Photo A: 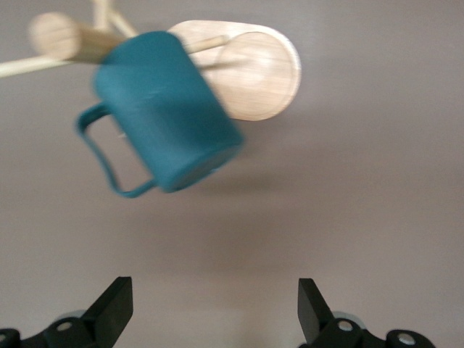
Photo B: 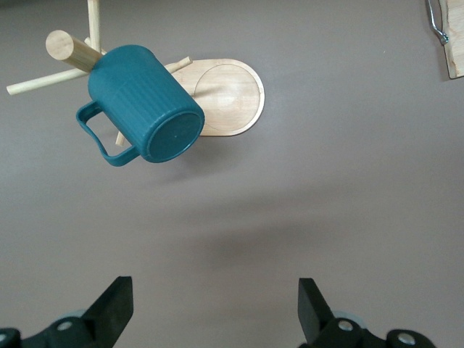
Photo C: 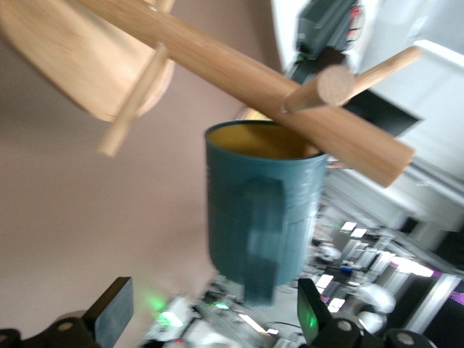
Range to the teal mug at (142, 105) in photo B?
254 millimeters

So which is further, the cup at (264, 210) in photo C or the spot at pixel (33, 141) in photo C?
the spot at pixel (33, 141) in photo C

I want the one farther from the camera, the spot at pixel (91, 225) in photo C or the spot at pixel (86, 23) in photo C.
the spot at pixel (91, 225) in photo C

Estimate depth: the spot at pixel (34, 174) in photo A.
498 millimeters

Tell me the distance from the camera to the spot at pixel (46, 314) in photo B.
588 millimeters

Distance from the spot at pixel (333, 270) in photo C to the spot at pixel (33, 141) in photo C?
1243 millimeters

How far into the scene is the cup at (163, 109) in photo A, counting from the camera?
186 millimeters

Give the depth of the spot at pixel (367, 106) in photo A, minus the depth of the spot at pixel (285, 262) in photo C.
262 millimeters

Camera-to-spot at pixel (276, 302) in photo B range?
559 millimeters

